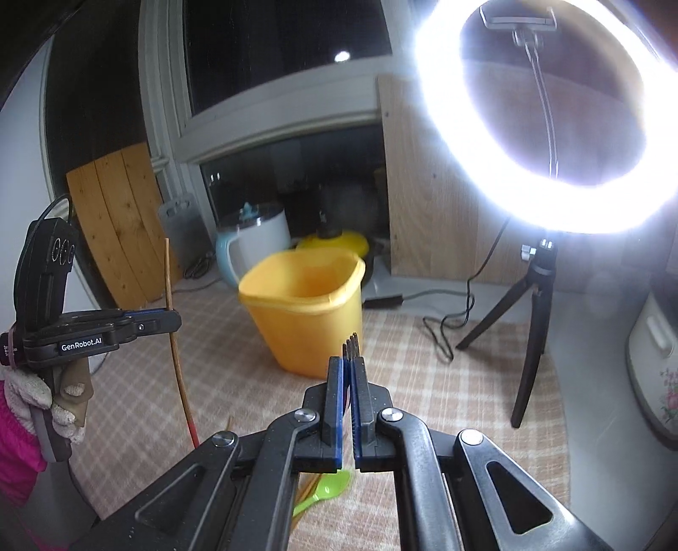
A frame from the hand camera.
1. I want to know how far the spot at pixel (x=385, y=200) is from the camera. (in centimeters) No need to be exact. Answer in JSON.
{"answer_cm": 59}
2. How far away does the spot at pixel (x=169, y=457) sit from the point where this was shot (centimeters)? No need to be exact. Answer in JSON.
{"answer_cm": 25}
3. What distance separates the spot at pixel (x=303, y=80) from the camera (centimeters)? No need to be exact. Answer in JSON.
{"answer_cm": 41}
